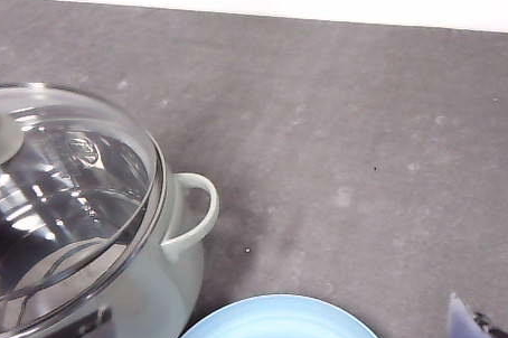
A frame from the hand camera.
From the camera's view, is it false that the lid seen at column 43, row 215 is to the left of the gripper?
A: yes
B: no
B
To measure how far the lid seen at column 43, row 215 is from the gripper, holding the tape's zero end at the lid seen at column 43, row 215, which way would the tape run as seen from the camera, right or left?
A: left
B: right
B
